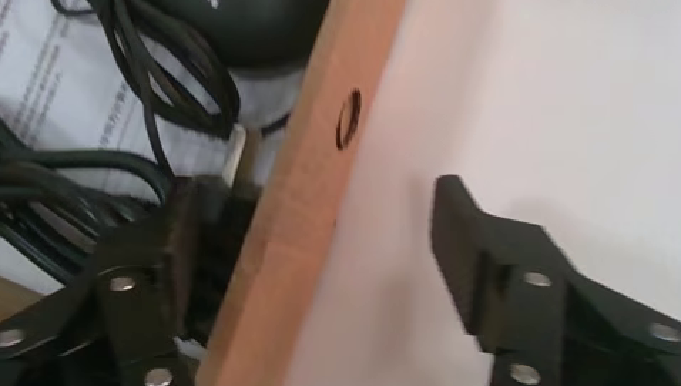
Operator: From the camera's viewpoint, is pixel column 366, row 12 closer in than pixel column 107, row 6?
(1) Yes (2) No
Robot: 1
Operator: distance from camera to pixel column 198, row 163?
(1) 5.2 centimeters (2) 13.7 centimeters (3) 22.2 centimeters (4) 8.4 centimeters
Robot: 3
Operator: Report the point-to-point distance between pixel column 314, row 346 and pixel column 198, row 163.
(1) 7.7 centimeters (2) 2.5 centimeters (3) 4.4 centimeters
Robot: 1
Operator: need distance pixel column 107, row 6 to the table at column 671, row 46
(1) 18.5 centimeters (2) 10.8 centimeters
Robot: 1
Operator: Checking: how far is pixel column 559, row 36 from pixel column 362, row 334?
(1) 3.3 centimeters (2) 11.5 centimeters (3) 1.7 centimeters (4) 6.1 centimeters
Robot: 2
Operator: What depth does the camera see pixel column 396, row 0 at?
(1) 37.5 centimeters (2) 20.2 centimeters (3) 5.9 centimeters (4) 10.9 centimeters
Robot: 2
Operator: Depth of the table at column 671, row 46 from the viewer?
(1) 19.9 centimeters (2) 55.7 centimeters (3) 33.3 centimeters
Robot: 1
